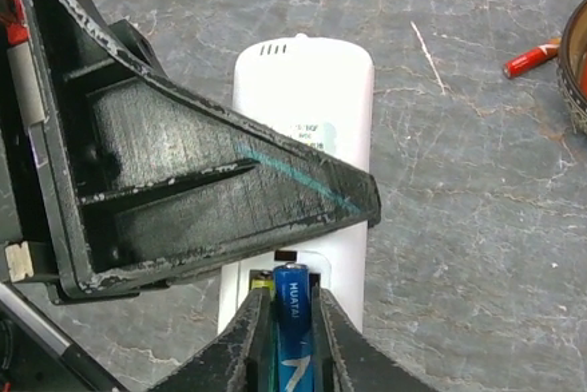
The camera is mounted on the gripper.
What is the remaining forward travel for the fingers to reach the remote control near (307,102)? Roughly 5 cm
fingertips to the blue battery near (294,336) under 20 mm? Yes
